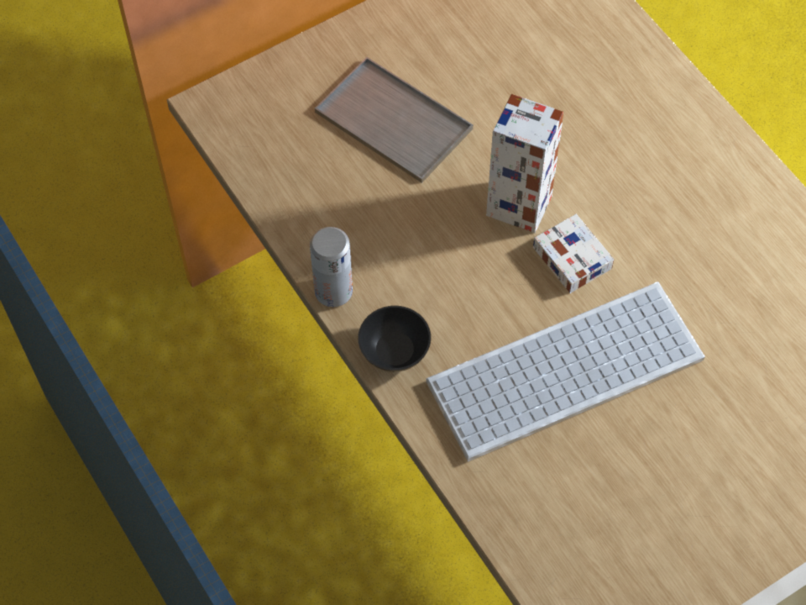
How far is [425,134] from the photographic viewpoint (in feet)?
7.655

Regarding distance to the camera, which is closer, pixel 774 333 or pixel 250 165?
pixel 774 333

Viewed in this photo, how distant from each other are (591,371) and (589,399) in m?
0.040

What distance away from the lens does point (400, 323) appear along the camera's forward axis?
2168 mm

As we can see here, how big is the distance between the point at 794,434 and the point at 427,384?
0.494m

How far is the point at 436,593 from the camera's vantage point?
2.682 metres

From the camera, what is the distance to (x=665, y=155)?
2.317 m

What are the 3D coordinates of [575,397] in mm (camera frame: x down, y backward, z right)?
(128, -2106, 231)

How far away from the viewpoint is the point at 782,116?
124.59 inches

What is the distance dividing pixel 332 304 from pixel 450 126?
0.350 m

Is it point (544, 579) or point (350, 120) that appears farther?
point (350, 120)

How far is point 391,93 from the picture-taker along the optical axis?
2370mm

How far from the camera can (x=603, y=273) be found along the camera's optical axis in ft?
7.271

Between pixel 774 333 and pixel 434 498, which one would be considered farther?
pixel 434 498

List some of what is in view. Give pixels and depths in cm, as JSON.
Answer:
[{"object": "bowl", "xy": [394, 338], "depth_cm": 216.6}, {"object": "tray", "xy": [394, 119], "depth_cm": 234.7}]

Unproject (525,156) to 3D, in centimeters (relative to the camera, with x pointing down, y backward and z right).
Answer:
(-19.5, -210.2, 16.4)

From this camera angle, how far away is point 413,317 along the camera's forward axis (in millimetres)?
2155

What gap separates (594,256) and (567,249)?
3.7cm
